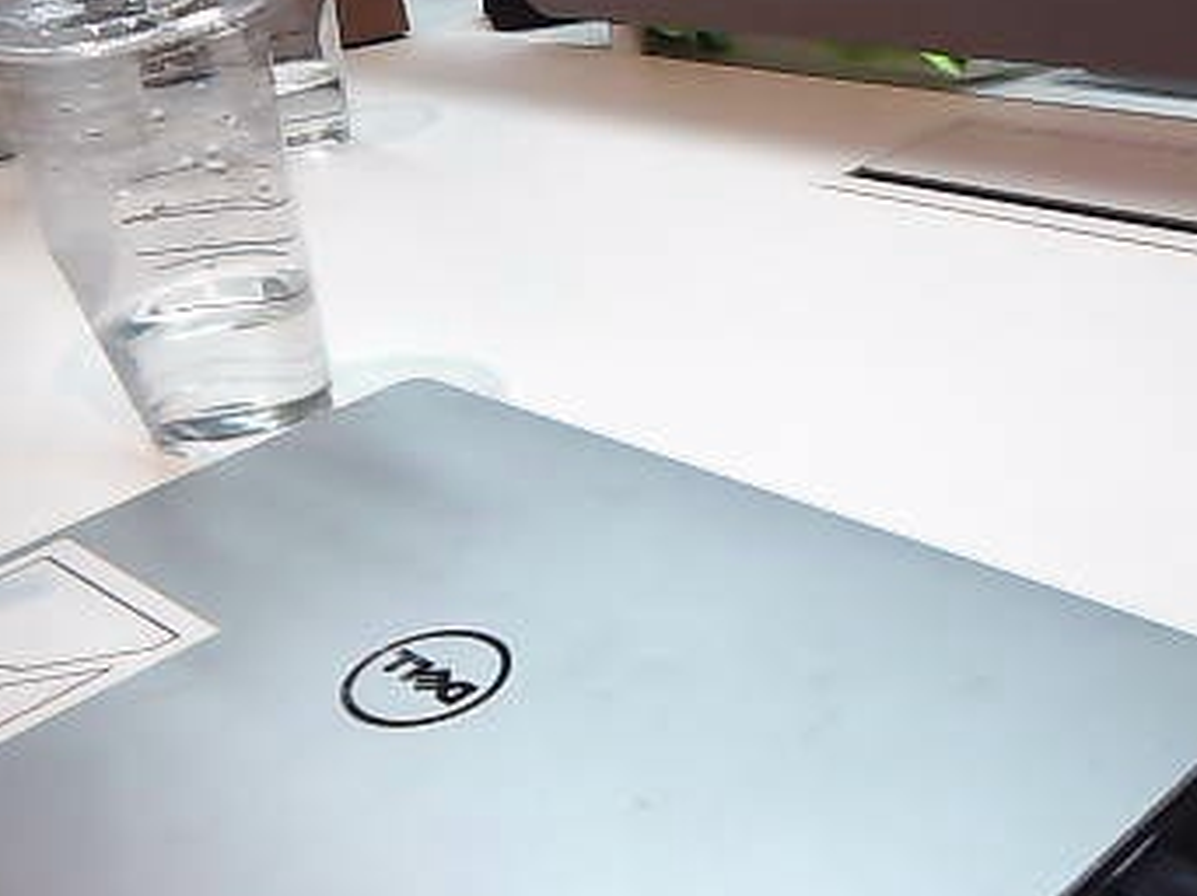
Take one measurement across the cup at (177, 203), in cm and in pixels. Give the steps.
Physical span ≈ 7.9 cm
Opposite edges: (46, 236), (283, 177)
Span in pixels = √((283 - 46)² + (236 - 177)²) = 244 px
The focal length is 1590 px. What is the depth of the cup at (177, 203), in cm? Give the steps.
Distance = focal length · physical span / span in pixels = 1590 · 7.9 / 244 = 51.5 cm
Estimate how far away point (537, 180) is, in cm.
80.2
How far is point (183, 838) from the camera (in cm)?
33.4
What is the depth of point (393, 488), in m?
0.467
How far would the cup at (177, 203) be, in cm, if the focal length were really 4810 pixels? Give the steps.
Distance = focal length · physical span / span in pixels = 4810 · 7.9 / 244 = 155.7 cm
